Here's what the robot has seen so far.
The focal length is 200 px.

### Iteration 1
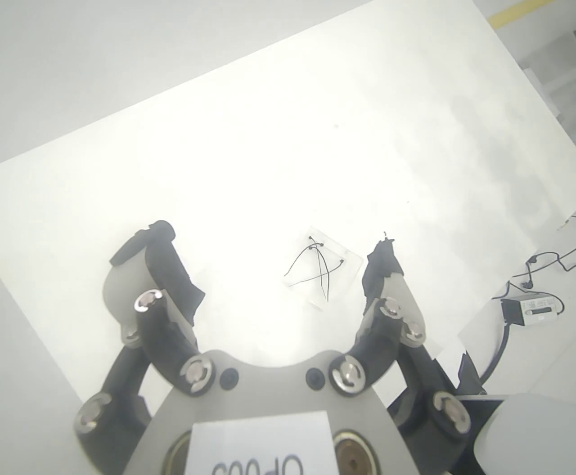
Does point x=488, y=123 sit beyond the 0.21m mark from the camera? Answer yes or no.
yes

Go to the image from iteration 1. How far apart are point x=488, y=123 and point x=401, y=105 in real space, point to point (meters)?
0.202m

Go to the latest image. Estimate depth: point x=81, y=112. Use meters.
0.299m


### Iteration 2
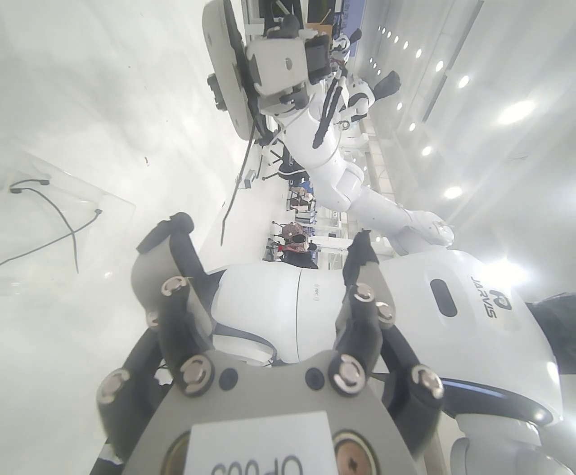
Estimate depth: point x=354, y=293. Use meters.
0.085m

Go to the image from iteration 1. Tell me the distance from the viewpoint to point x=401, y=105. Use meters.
0.384m

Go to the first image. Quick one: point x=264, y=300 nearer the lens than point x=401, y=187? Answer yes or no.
yes

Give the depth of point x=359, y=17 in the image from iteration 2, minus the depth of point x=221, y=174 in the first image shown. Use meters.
4.004m

